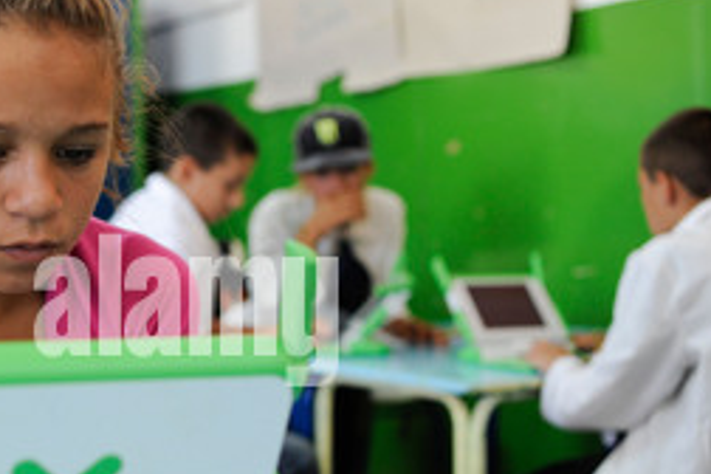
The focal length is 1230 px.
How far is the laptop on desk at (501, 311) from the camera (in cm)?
275.8
